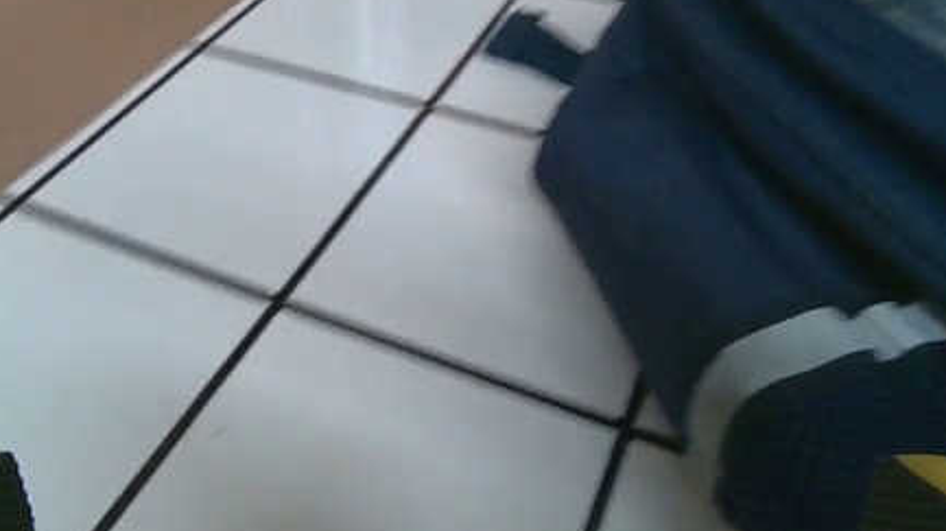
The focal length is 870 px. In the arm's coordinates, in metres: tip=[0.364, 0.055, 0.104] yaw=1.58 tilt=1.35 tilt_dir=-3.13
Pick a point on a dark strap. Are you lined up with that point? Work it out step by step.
Dark strap: pixel (521, 42)
Spot straight below the gripper: below the image
Gap right in the image ≈ 0.031 m
Gap up in the image ≈ 0.247 m
Image right, in the arm's axes = (cos(yaw), sin(yaw)) = (cos(1.58), sin(1.58)) = (-0.009, 1.000)
Image up, in the arm's axes = (-sin(yaw), cos(yaw)) = (-1.000, -0.009)
Move = gap right · image right + gap up · image up = 0.031 · (-0.009, 1.000) + 0.247 · (-1.000, -0.009) = (-0.247, 0.029) m
Goal = tip + move = (0.364, 0.055) + (-0.247, 0.029) = (0.117, 0.084) m
Length of the move = √((-0.247)² + 0.029²) = 0.249 m
Lined up (within 0.02 m)? 0.249 ≥ 0.02, so no
